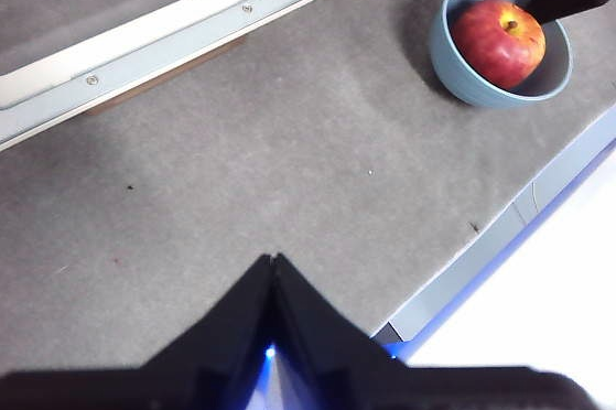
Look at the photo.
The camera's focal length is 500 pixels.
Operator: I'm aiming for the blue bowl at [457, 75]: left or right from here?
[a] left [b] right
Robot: b
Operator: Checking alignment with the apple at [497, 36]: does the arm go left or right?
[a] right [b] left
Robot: a
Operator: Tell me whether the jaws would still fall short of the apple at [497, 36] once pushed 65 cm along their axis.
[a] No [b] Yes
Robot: a
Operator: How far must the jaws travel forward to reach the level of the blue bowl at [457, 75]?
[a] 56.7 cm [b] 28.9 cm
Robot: b
